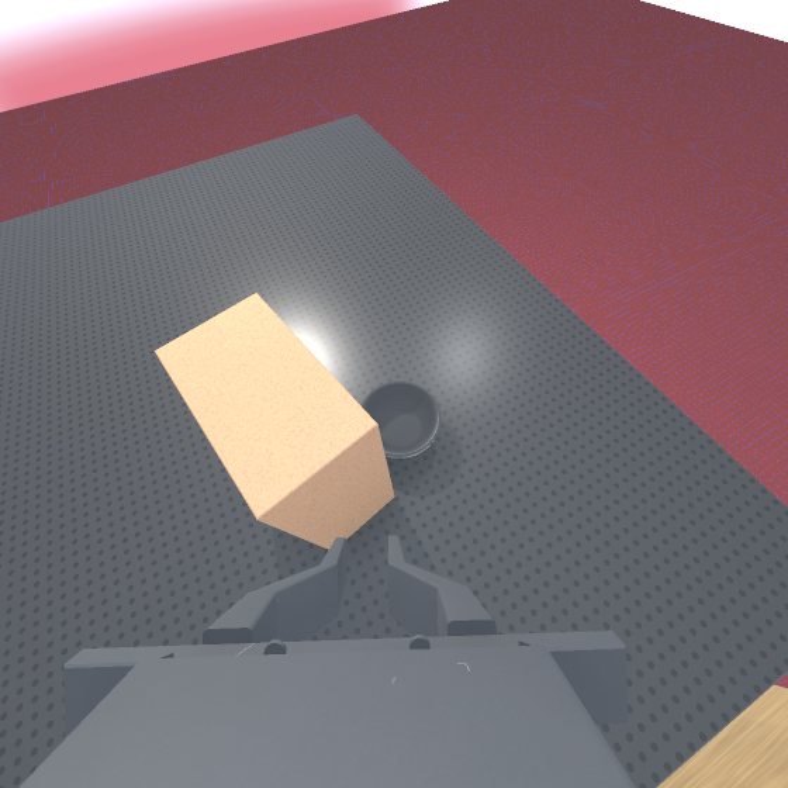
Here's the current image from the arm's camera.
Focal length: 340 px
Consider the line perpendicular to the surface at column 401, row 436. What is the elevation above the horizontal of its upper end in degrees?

90

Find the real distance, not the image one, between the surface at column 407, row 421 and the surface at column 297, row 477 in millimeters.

245

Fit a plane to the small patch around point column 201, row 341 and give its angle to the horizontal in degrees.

0

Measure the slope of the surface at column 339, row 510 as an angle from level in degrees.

90

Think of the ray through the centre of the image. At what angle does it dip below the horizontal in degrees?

60

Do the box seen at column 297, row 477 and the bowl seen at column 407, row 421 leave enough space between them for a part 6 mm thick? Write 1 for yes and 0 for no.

1

